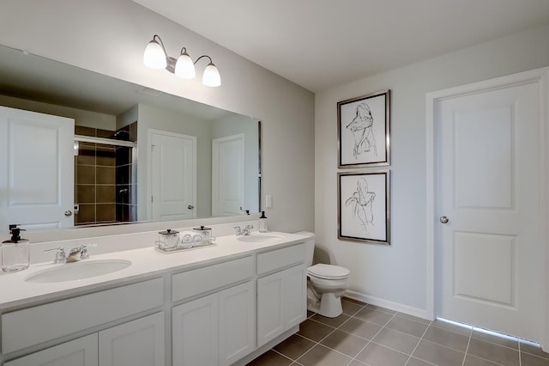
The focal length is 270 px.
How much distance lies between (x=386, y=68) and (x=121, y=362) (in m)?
3.02

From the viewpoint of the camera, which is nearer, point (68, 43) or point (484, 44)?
point (68, 43)

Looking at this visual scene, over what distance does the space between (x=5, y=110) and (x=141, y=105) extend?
0.66 meters

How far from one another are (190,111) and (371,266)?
7.66 feet

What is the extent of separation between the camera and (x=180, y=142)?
2.03 meters

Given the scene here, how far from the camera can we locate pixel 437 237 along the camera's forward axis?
8.18 feet

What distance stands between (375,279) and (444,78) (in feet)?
6.70

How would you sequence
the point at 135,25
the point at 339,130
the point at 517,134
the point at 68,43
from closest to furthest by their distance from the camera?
1. the point at 68,43
2. the point at 135,25
3. the point at 517,134
4. the point at 339,130

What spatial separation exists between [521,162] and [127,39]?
298 centimetres

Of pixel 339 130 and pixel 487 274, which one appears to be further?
pixel 339 130

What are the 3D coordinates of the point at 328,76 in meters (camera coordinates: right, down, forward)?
(0.58, -1.13, 2.86)

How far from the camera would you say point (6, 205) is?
1304mm

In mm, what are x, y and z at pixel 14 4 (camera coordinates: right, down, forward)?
(-1272, -870, 1323)

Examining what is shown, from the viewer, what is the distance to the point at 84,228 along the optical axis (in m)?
1.54

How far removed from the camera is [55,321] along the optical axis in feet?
3.30

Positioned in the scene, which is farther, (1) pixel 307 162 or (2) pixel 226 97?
(1) pixel 307 162

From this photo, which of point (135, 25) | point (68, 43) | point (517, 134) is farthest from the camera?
point (517, 134)

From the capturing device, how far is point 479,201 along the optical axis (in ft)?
7.54

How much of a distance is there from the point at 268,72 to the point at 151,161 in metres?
1.53

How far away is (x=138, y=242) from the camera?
5.65 ft

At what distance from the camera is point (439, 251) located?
2490 millimetres

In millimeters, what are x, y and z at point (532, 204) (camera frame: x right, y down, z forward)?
(1976, 161, 2076)

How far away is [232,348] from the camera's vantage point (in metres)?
1.62
